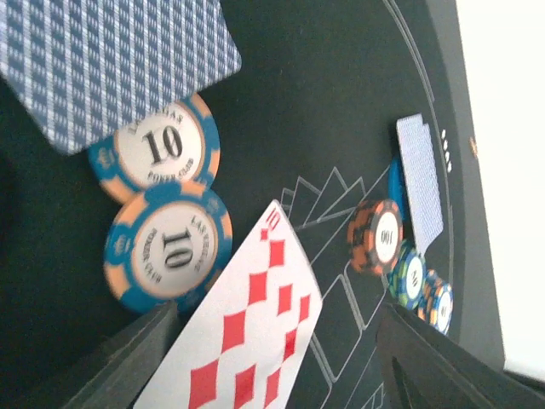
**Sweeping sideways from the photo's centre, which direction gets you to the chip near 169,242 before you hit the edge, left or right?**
left

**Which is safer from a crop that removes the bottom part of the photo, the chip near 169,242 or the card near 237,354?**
the chip

